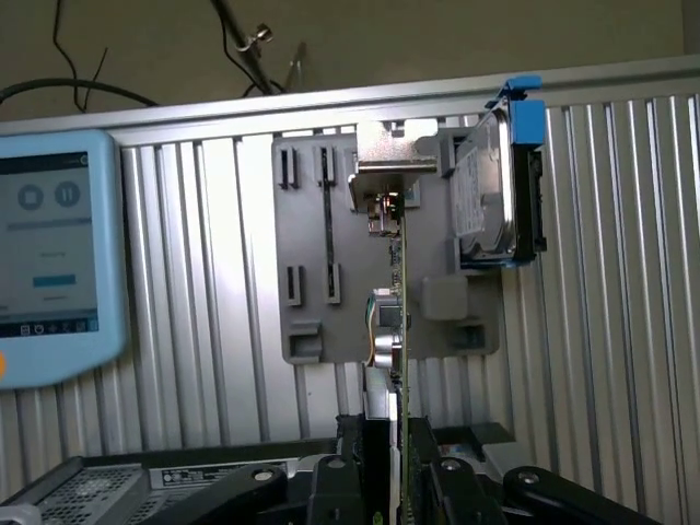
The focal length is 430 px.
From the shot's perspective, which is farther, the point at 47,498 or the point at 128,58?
the point at 128,58

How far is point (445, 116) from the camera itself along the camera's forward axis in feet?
1.38

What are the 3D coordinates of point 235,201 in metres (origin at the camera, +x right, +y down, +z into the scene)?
(-0.111, -0.064, 0.421)

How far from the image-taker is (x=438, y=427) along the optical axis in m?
0.42

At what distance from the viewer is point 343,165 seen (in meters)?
0.41

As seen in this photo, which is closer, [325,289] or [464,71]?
[325,289]

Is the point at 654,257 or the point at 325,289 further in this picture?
the point at 654,257

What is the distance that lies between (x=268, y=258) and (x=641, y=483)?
1.403ft

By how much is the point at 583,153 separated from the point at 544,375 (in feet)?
0.72

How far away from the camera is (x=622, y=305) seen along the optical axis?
0.42m

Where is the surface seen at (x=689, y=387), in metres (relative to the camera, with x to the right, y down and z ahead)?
(0.332, 0.117, 0.414)

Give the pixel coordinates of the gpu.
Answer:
(396,286)

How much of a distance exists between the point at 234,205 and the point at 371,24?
107.5cm

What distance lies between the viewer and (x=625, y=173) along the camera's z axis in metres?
0.42

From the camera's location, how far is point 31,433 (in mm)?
421

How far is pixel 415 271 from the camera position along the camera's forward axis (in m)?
0.41

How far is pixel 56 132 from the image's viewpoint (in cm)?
38.9

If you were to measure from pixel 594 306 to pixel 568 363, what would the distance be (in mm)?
61
